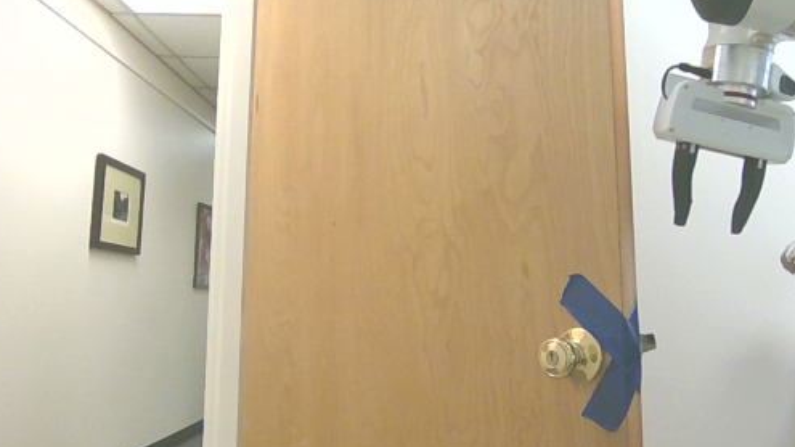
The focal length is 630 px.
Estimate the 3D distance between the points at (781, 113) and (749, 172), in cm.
8.6
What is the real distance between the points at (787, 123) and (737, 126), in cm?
7.6
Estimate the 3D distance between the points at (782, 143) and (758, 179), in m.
0.06
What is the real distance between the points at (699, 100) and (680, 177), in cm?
9.6
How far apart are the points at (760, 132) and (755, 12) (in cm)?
17.3
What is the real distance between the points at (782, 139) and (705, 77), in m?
0.13
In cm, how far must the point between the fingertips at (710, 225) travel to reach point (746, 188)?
6.7
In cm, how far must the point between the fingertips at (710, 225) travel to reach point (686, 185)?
6.8
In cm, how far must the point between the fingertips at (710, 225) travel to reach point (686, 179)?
7.4
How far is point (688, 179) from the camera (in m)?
0.77
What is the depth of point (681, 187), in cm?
77.5
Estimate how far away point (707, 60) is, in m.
0.78
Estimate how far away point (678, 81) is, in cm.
75.4
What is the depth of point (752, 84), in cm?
75.6
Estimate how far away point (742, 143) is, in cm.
78.4
